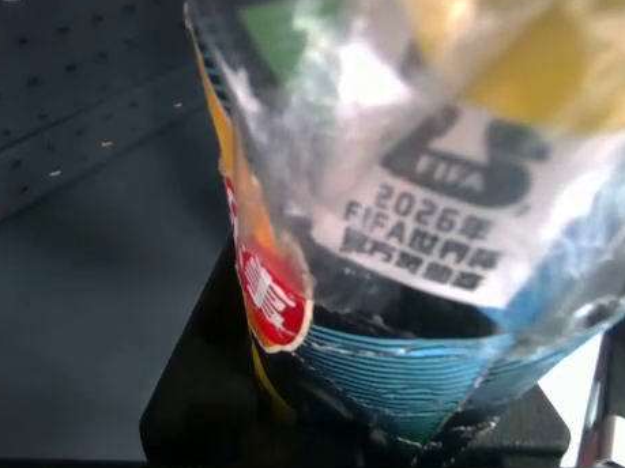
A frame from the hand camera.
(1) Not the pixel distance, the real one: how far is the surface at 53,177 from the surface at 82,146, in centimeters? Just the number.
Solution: 3.0
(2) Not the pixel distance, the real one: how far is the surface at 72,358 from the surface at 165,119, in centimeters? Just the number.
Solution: 21.7
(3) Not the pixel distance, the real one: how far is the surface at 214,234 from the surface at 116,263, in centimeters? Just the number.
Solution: 7.4
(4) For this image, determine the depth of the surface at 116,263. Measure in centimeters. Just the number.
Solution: 29.6
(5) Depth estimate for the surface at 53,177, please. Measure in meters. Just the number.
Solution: 0.306
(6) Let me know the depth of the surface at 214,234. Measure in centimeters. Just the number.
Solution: 33.7
